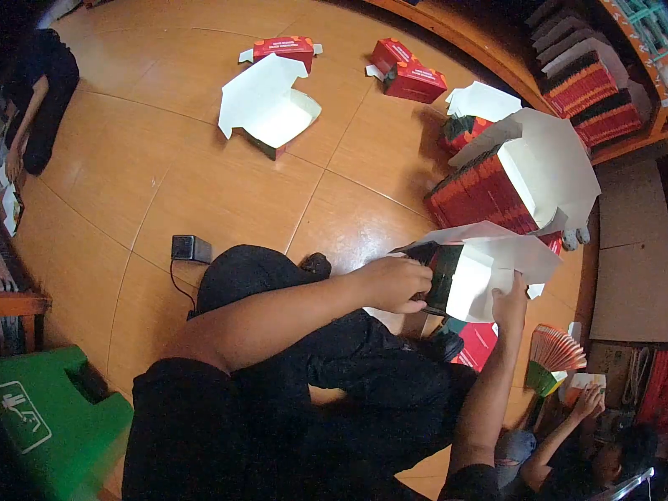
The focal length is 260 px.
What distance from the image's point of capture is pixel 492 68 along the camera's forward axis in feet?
2.435

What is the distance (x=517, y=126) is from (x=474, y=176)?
0.500 feet

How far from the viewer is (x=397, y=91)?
2.268 ft

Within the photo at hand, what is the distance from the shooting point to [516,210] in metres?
0.400

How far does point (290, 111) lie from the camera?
1.956ft

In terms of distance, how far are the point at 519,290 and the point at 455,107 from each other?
1.742ft

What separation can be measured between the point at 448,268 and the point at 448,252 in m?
0.033

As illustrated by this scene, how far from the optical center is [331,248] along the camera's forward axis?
0.619 meters

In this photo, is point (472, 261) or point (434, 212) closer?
point (472, 261)

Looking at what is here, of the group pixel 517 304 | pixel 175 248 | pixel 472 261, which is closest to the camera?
pixel 517 304

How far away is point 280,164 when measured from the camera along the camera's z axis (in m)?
0.621

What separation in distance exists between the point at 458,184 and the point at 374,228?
0.233 metres

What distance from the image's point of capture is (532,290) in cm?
73.3

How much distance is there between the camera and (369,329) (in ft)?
1.682

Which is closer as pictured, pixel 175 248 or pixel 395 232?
pixel 175 248

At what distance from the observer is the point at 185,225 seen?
0.555 metres

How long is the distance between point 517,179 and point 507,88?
772 millimetres

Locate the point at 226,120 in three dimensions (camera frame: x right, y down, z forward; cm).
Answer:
(-25.0, -29.4, 49.4)

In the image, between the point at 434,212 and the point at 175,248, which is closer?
the point at 175,248

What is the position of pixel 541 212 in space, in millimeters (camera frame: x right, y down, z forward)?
(450, -85, 421)

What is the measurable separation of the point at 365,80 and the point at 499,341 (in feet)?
2.675

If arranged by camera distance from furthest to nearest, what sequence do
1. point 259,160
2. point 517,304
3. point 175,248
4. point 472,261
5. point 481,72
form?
1. point 481,72
2. point 259,160
3. point 472,261
4. point 175,248
5. point 517,304

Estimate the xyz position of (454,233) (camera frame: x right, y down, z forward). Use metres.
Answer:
(0.185, -0.026, 0.366)
